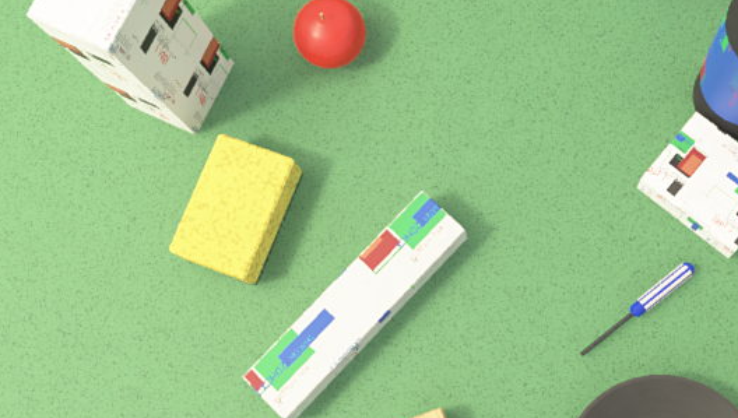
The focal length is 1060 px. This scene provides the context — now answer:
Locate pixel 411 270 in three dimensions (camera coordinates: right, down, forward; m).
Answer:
(0.033, 0.048, 0.825)

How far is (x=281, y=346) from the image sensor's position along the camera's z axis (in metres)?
0.827

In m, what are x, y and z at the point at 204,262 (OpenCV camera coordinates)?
(-0.128, 0.041, 0.844)

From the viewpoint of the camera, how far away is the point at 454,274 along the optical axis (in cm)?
85.4

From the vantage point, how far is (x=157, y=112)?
890 millimetres

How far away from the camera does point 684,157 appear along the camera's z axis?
0.817 m

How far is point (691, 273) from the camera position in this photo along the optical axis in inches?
32.19

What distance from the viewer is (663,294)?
2.677 feet

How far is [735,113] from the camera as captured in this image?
788 millimetres

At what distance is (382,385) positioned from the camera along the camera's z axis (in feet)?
2.766
